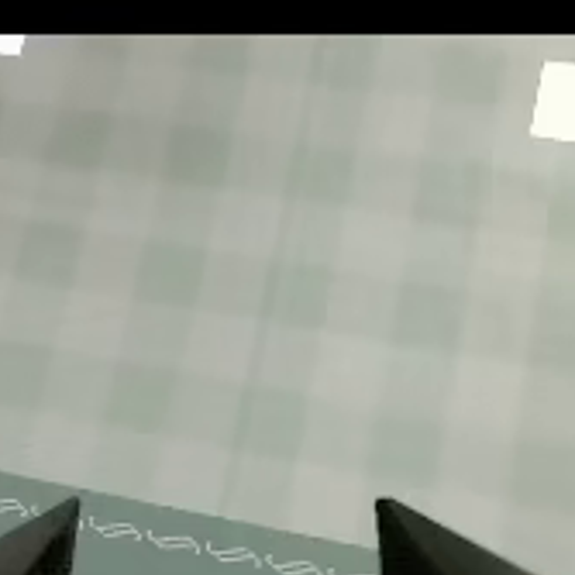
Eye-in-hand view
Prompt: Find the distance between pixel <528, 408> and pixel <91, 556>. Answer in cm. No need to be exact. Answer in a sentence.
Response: That's roughly 26cm.

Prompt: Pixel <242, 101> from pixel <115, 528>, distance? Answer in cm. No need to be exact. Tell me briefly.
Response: Roughly 27cm in a straight line.

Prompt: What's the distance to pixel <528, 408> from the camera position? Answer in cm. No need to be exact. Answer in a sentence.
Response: I'd say 45cm.

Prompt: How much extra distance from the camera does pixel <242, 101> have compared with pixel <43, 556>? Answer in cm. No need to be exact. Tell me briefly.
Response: 36cm.

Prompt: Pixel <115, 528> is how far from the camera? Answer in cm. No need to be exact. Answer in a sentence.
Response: I'd estimate 43cm.

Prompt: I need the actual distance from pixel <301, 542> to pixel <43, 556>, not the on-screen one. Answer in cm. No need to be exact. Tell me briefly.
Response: Looks like 29cm.

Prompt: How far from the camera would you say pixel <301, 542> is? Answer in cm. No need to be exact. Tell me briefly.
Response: About 43cm from the camera.

